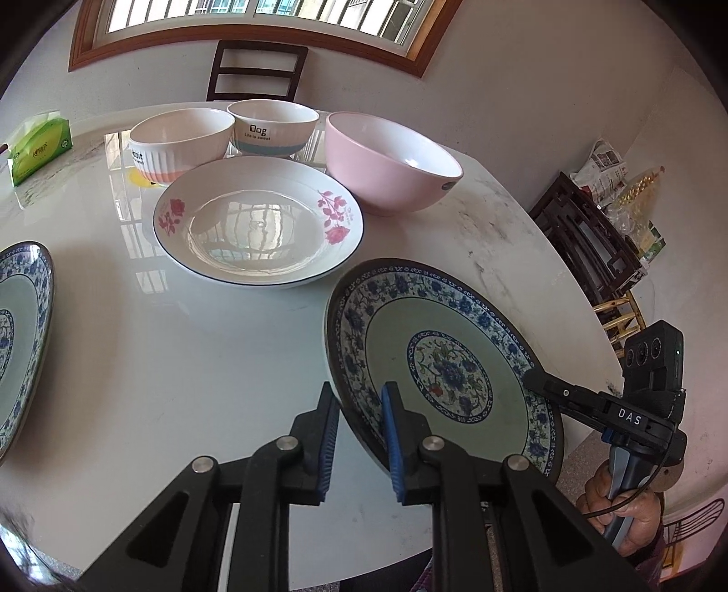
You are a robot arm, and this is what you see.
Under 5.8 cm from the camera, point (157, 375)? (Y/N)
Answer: N
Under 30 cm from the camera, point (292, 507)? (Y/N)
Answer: Y
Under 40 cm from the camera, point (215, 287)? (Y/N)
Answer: Y
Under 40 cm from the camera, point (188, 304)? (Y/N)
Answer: Y
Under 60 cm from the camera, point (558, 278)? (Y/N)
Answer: Y
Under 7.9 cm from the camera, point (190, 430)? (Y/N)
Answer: N
